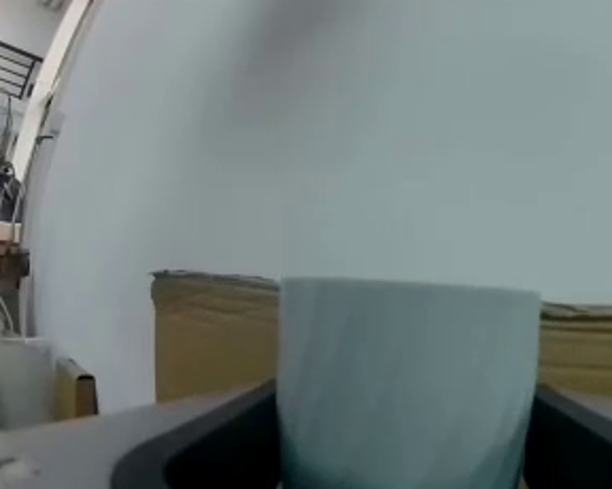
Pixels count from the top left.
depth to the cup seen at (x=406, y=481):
5.1 centimeters
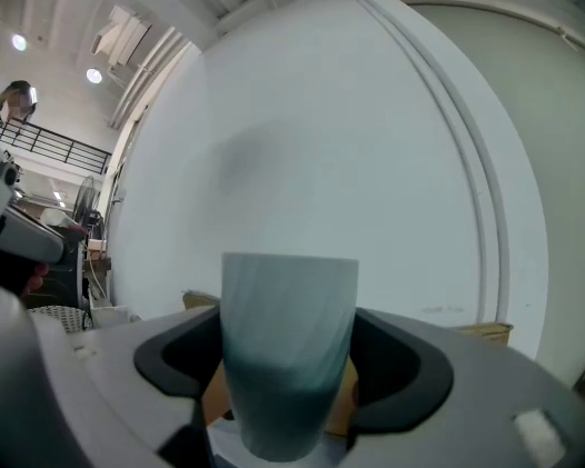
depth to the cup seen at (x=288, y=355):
7.1 centimeters
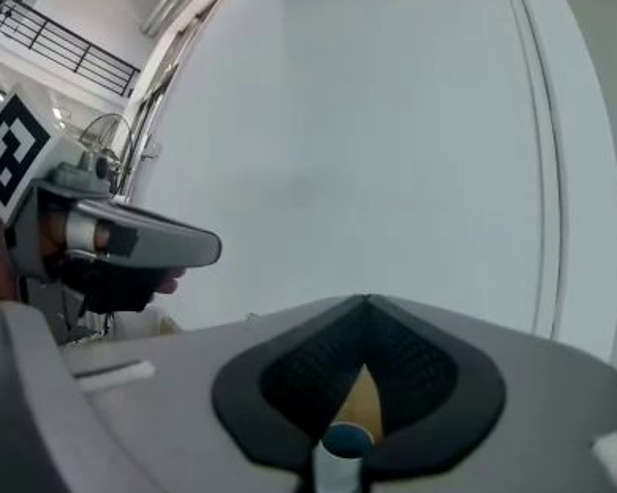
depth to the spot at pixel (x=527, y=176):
27.4 centimeters
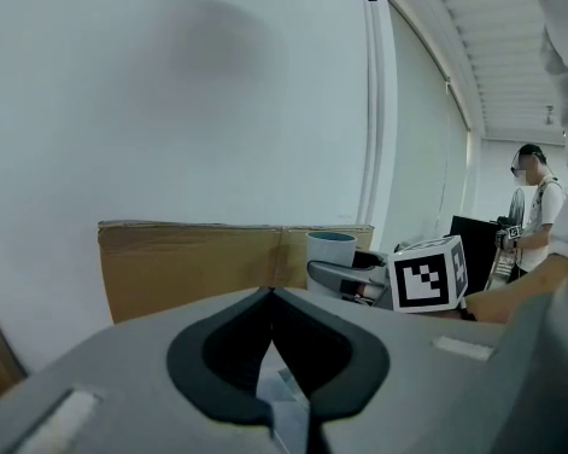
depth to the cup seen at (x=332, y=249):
26.1 centimeters
